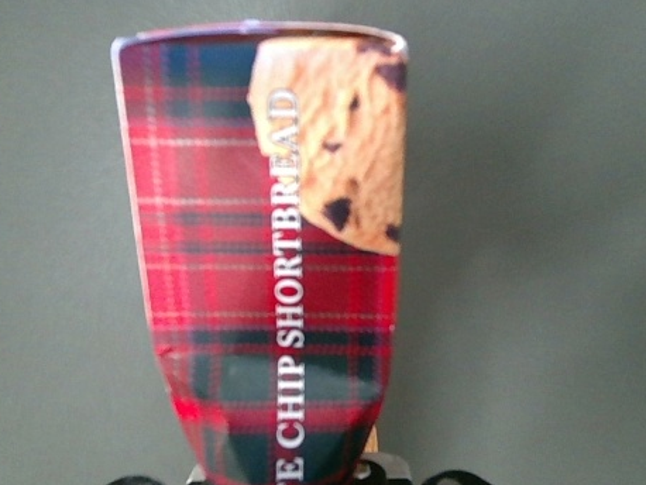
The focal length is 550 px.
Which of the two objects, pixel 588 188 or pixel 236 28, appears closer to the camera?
pixel 236 28

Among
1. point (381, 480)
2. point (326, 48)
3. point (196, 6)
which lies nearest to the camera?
point (326, 48)

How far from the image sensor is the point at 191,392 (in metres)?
0.079

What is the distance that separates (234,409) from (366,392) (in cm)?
1.9

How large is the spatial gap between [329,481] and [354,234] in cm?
3.8

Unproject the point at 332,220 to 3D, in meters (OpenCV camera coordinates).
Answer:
(0.001, -0.003, 0.076)

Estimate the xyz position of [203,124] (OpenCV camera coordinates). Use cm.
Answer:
(-1.6, -1.6, 7.3)

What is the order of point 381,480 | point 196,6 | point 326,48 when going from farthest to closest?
point 196,6
point 381,480
point 326,48

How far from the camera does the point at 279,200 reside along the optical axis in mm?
75

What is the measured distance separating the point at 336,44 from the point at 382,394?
5.0 centimetres

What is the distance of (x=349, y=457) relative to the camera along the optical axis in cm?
8.2

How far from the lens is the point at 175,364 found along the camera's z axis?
0.079m

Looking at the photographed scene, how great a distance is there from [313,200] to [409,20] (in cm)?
9.8

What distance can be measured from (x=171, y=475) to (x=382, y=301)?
0.525 ft

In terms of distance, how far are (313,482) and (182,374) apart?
0.083 ft

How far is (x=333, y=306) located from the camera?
78 mm

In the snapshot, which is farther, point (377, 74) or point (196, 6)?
point (196, 6)

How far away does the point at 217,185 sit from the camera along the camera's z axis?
0.074m

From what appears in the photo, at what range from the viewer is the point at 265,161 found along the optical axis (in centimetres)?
7.3

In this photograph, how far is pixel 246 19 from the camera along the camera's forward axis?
15.3 centimetres

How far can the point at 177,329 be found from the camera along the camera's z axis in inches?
3.08

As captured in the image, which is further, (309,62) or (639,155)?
(639,155)

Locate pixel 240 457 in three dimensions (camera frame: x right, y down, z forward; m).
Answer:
(-0.012, 0.031, 0.079)
